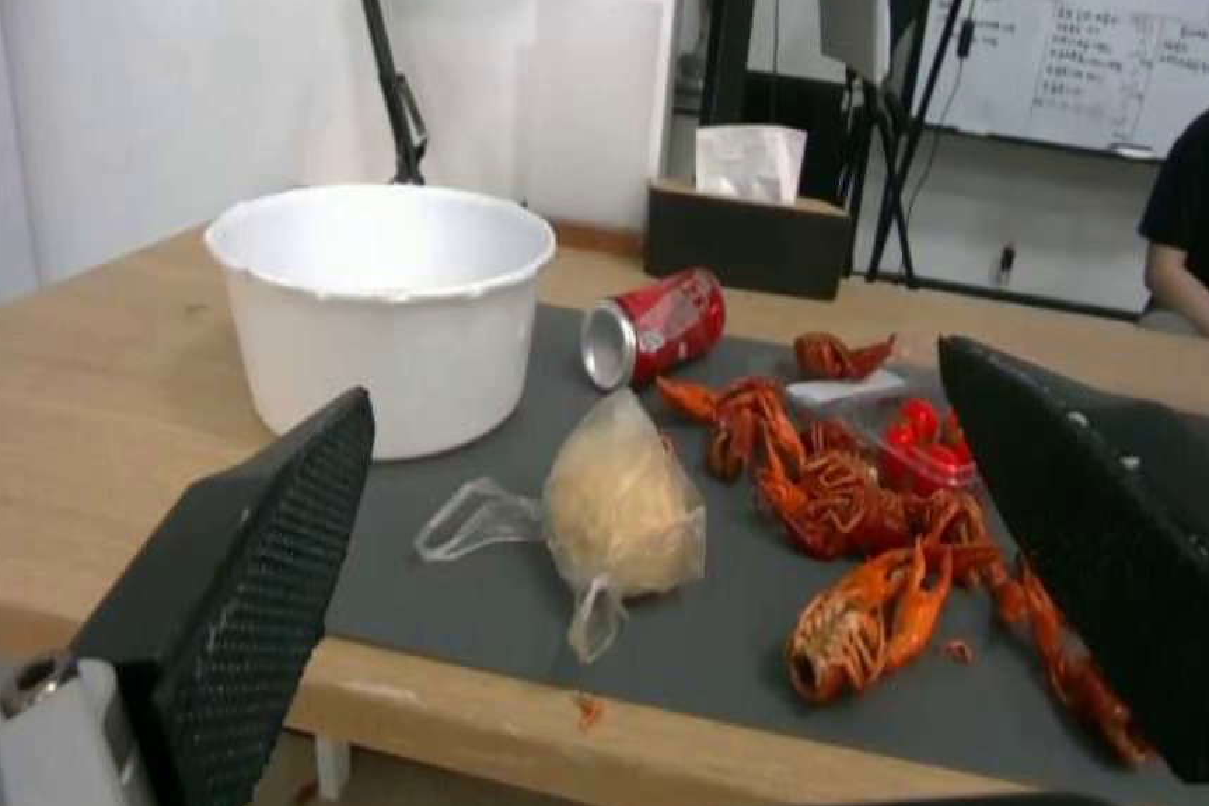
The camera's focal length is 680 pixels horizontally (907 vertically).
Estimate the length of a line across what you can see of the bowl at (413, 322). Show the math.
True size ≈ 18.7 cm
Opposite edges: (234, 322), (533, 322)
Size in the image = 533 - 234 = 299 px
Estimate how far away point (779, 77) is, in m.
2.790
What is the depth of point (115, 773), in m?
0.062
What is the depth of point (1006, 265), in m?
2.817
